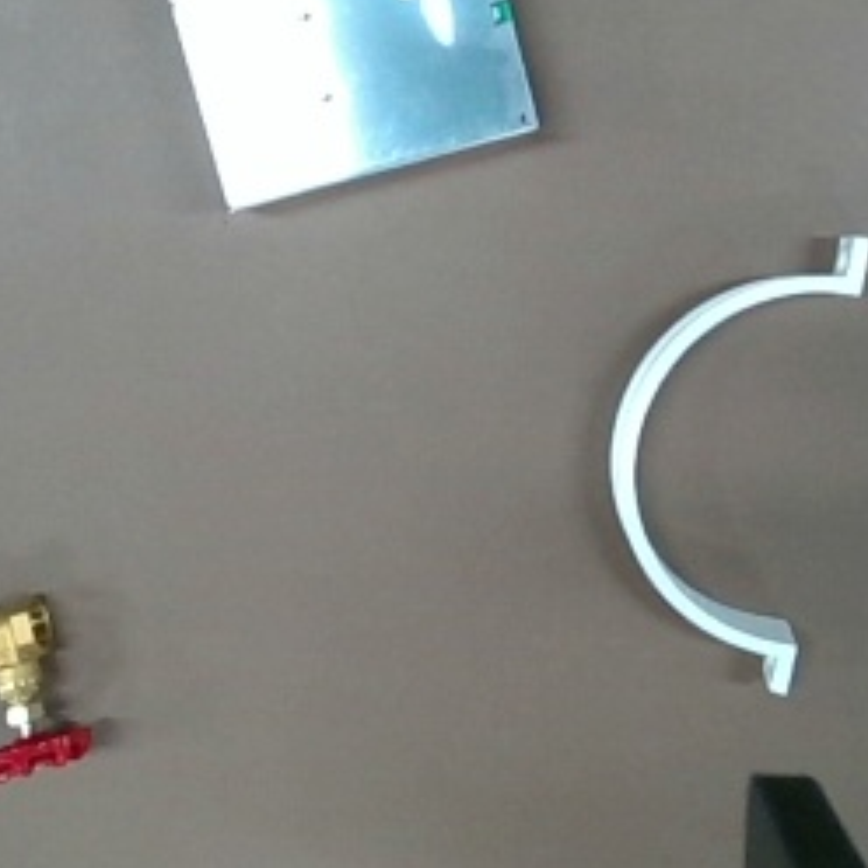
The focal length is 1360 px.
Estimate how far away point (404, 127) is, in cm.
54.8
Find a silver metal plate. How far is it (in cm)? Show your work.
Pixel: (355, 50)
Endpoints: (198, 93), (509, 7)
Size in pixels = √((509 - 198)² + (93 - 7)²) = 323 px
Actual size ≈ 12.9 cm
Distance from the camera = focal length · actual size / size in pixels = 1360 · 12.9 / 323 = 54.3 cm
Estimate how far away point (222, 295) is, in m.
0.59
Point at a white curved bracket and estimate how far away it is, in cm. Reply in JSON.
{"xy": [757, 635], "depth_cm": 58.3}
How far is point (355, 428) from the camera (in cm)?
59.9
